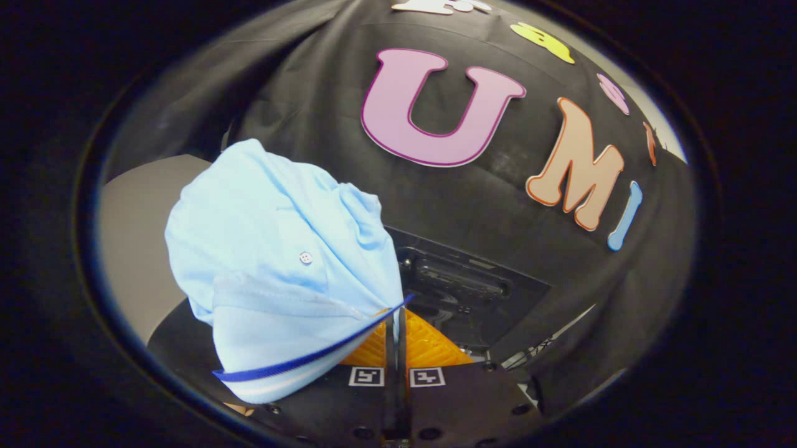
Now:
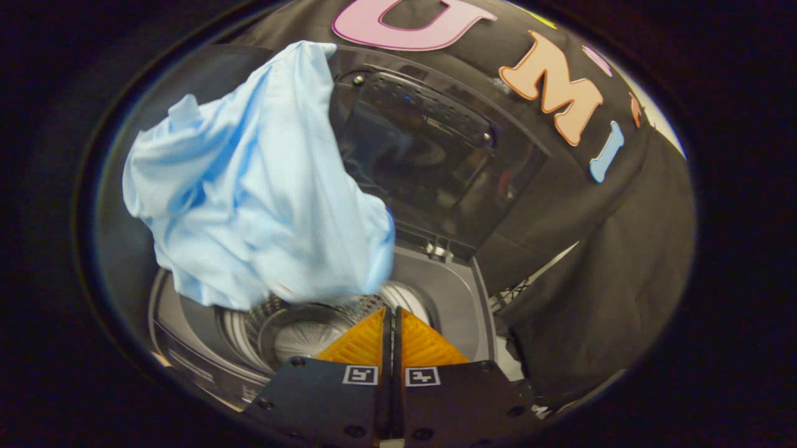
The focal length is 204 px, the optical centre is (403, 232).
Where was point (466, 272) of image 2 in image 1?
hidden
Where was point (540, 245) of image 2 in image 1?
[559, 318]
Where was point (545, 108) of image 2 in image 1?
[567, 208]
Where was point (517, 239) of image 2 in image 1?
[538, 318]
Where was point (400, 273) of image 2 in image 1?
hidden
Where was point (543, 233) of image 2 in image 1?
[563, 309]
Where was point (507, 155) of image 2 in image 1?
[522, 294]
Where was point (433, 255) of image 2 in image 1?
hidden
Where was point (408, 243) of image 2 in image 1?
hidden
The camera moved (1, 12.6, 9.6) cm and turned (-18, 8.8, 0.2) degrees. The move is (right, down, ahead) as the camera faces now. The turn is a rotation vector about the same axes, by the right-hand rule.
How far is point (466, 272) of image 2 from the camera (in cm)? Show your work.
Match in image 1: hidden, so can't triangulate
Estimated depth ≈ 28.3 cm
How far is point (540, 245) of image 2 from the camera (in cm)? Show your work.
Match in image 1: (559, 318)
Lens distortion: too large to triangulate
Estimated depth ≈ 62.6 cm
